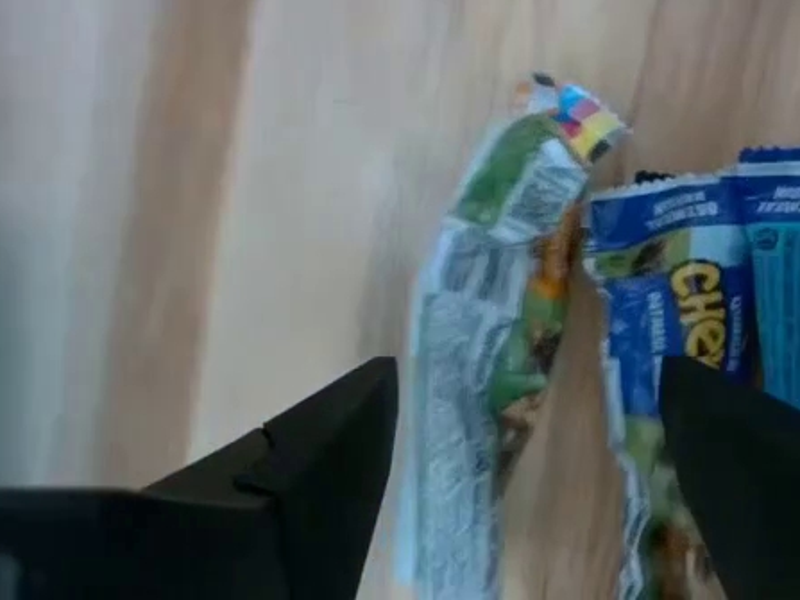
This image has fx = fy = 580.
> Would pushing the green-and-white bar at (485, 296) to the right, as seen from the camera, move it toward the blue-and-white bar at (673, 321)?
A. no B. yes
B
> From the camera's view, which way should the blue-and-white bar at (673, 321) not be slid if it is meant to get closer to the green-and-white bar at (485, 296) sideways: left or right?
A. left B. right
B
